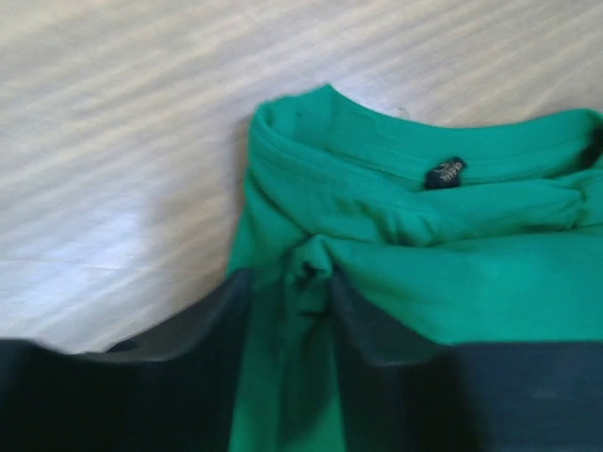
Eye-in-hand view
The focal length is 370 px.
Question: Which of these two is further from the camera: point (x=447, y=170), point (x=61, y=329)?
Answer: point (x=447, y=170)

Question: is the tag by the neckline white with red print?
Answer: no, the tag is black

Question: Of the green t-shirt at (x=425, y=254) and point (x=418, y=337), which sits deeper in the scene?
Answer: green t-shirt at (x=425, y=254)

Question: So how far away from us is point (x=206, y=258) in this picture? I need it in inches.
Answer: 5.9

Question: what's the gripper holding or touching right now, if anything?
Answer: a bunched fold of green fabric

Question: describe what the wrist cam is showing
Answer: Dark, blurry gripper fingers are at a pinched fold of a green garment with a small black tag, lying on a light wood-grain surface.

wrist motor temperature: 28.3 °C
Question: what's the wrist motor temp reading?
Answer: The wrist motor temperature reads 28.3 °C.

